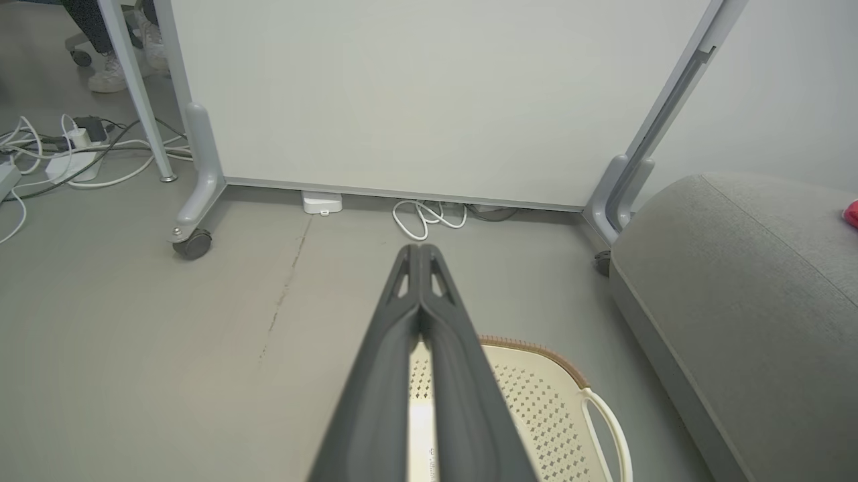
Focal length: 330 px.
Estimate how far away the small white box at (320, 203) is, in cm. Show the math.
Physical span ~ 9.2 cm
Edge pixels: (303, 202), (341, 205)
Span in pixels = sqrt((341 - 303)**2 + (205 - 202)**2) = 38 px
Depth = focal length * physical span / span in pixels = 330 * 9.2 / 38 = 79.9 cm
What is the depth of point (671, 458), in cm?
49.0
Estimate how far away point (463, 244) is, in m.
0.807
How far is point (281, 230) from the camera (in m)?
0.740
